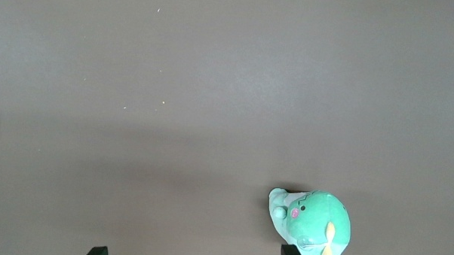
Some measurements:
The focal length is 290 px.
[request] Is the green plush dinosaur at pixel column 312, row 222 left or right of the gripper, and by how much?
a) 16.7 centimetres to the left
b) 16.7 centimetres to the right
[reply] b) 16.7 centimetres to the right
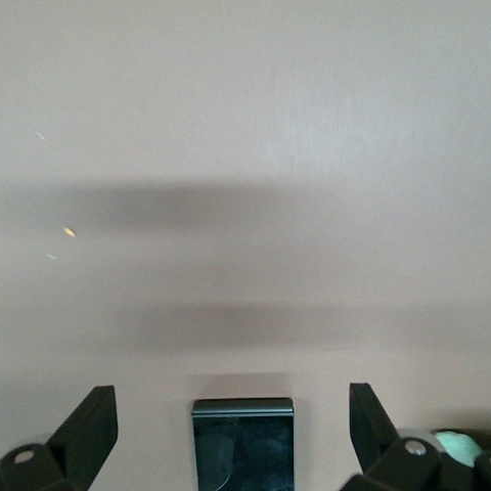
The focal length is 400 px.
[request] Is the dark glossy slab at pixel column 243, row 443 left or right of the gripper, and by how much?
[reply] 0.1 centimetres to the right
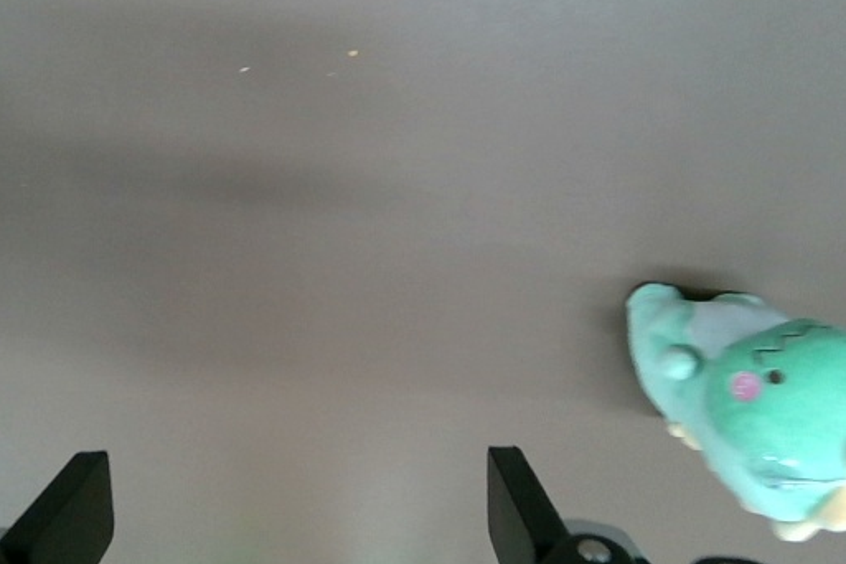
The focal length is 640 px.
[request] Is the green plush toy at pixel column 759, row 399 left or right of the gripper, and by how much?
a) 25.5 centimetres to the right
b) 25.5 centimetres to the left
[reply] a) 25.5 centimetres to the right
